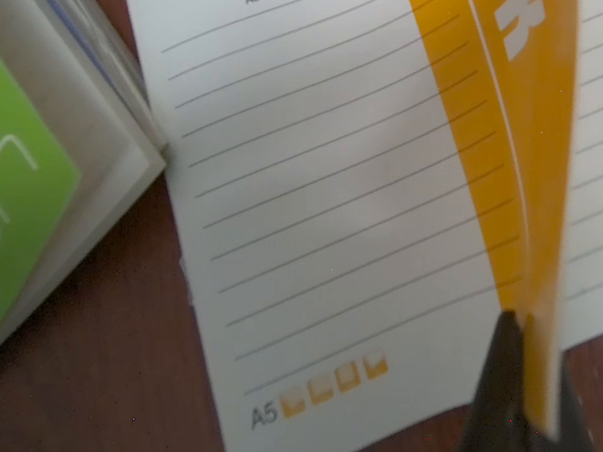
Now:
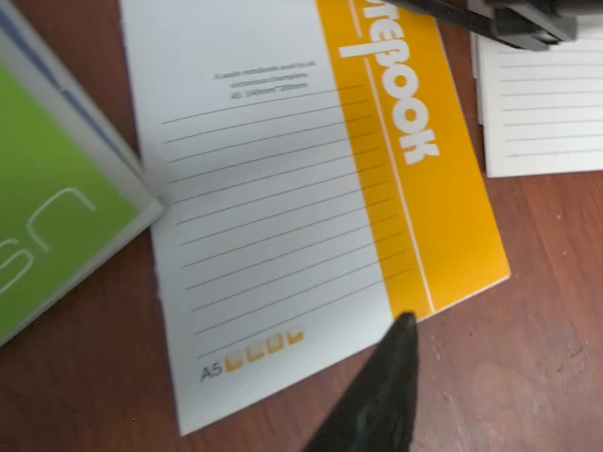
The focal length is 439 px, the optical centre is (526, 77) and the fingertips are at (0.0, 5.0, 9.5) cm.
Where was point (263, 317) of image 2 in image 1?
[326, 336]
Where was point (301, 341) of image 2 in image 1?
[384, 374]
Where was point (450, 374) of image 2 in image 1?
out of view
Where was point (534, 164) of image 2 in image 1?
out of view
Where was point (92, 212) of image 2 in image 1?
[36, 171]
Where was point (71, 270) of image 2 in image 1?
[43, 252]
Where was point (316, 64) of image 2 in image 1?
out of view
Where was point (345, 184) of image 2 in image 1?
[423, 117]
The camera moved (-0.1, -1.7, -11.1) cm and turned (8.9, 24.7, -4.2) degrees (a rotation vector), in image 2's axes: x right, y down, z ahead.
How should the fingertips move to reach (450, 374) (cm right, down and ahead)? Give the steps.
In image 1: out of view, so can't triangulate
Depth ≈ 20.3 cm
Right of the camera ≈ -3.5 cm
Down from the camera ≈ 12.8 cm
From the fingertips = (right, down, depth) - fingertips = (-3.5, 12.8, 20.3) - (0.0, 5.0, 9.5) = (-3.5, 7.8, 10.8) cm
Would closing now pinch that exact spot? no
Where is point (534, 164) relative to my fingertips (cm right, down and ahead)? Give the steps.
In image 1: out of view, so can't triangulate
Depth ≈ 24.8 cm
Right of the camera ≈ 0.5 cm
Down from the camera ≈ 4.6 cm
From the fingertips = (right, down, depth) - fingertips = (0.5, 4.6, 24.8) - (0.0, 5.0, 9.5) = (0.5, -0.4, 15.3) cm
Would closing now pinch that exact spot? no
